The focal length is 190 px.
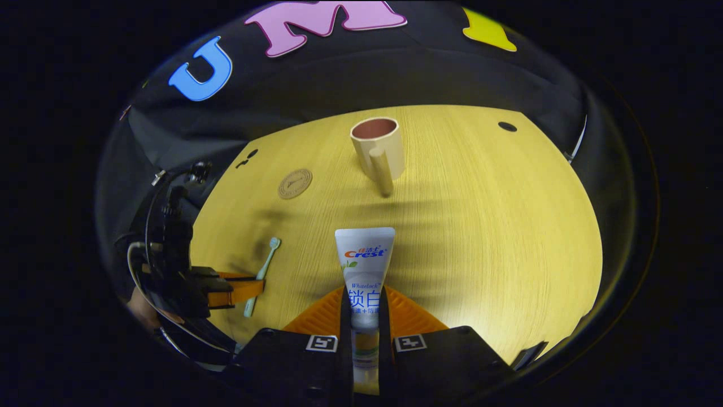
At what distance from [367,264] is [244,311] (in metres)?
0.28

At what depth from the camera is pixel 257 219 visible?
36.2cm

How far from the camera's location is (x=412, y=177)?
1.012 ft

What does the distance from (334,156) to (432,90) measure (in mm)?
374

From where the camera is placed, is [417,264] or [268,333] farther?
[417,264]

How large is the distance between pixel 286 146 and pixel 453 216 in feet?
1.76

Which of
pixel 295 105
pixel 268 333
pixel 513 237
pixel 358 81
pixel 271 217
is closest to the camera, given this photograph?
pixel 268 333

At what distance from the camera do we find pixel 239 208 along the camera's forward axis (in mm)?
412

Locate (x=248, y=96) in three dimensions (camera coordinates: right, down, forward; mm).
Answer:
(-384, -431, 405)

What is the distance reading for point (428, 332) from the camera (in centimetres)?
7.1

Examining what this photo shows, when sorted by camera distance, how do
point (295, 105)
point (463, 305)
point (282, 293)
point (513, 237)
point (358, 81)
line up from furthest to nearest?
point (295, 105)
point (358, 81)
point (282, 293)
point (513, 237)
point (463, 305)

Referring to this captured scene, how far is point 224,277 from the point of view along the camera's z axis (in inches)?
7.89

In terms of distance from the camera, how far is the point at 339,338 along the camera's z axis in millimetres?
69

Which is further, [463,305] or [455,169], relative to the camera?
[455,169]

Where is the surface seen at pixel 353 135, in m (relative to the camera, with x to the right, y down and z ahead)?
(-0.014, -0.133, 0.272)

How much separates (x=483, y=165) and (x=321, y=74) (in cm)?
48.4

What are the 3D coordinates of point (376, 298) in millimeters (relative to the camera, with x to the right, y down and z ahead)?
(11, 74, 119)

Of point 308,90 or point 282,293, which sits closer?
point 282,293

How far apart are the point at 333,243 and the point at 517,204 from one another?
0.31m

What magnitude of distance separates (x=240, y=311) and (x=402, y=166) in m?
0.44

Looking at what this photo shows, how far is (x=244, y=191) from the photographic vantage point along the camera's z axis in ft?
1.48

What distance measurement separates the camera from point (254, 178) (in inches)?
18.71

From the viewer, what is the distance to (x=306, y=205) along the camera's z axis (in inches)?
13.44
